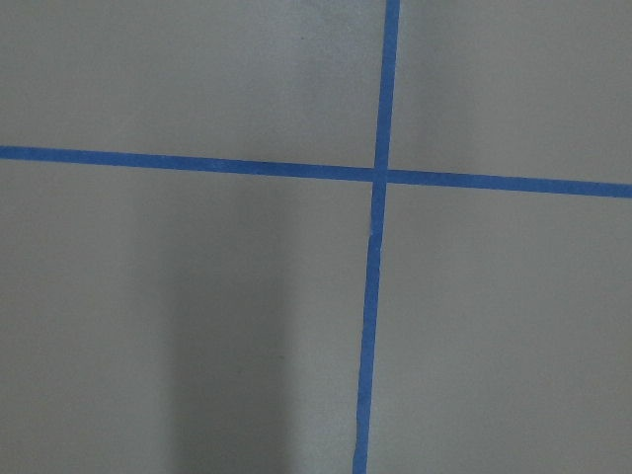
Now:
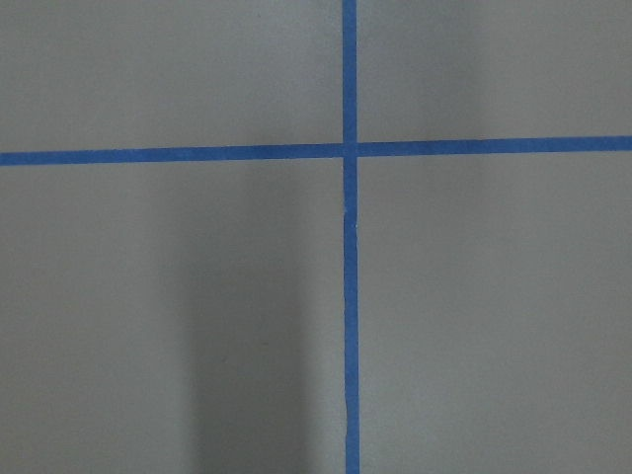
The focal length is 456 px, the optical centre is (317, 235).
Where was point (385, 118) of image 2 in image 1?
[416, 148]
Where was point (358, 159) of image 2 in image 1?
[387, 185]
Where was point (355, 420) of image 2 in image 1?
[364, 436]
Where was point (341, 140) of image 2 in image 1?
[371, 165]
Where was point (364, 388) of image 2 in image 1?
[376, 406]
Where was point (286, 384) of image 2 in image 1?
[300, 398]
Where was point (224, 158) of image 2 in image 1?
[256, 173]
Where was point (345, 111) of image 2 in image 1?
[378, 137]
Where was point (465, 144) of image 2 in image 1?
[490, 180]
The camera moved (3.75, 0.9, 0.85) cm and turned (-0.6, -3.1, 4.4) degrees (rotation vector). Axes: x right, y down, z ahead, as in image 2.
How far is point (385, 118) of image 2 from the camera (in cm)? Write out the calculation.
In image 1: (416, 148)
Lens distortion: small
With the camera's turn undone = (416, 148) rotated by (0.6, 3.1, -4.4) degrees = (435, 133)
Disparity in x = 435 − 385 = 50 px
Pixels from centre = 435 − 317 = 118 px
Depth = (focal length × move right − pixels from centre × move ahead) ÷ disparity = (456 × 3.75 − 118 × 0.85) ÷ 50 = (1710 − 100.3) ÷ 50 = 1609.7 ÷ 50 = 32.2 cm
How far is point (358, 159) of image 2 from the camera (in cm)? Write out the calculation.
In image 1: (387, 185)
Lens distortion: small
With the camera's turn undone = (387, 185) rotated by (0.6, 3.1, -4.4) degrees = (408, 173)
Disparity in x = 408 − 358 = 50 px
Pixels from centre = 408 − 317 = 91 px
Depth = (focal length × move right − pixels from centre × move ahead) ÷ disparity = (456 × 3.75 − 91 × 0.85) ÷ 50 = (1710 − 77.35) ÷ 50 = 1632.65 ÷ 50 = 32.7 cm
